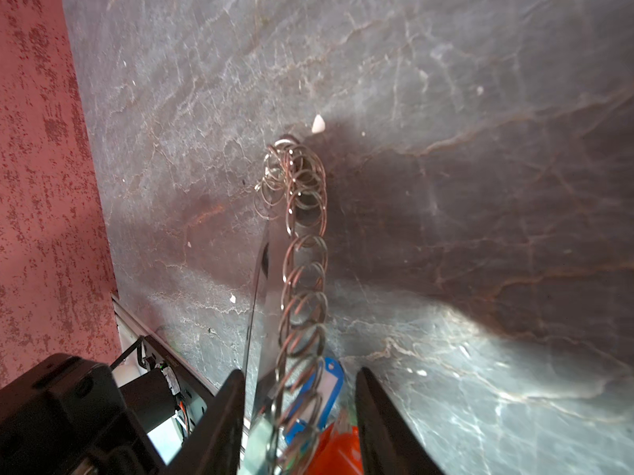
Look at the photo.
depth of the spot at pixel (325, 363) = 165 mm.
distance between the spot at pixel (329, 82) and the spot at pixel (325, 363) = 148 mm.
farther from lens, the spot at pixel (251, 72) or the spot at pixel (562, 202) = The spot at pixel (251, 72).
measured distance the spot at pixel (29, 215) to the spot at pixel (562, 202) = 675 mm.
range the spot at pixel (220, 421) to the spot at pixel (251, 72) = 173 mm.
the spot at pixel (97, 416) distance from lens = 112 mm.
